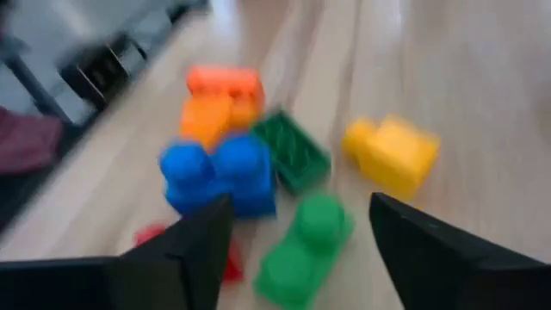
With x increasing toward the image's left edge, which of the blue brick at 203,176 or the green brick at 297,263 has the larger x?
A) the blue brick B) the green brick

A

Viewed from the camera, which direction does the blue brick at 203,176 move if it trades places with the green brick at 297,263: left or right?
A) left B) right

B

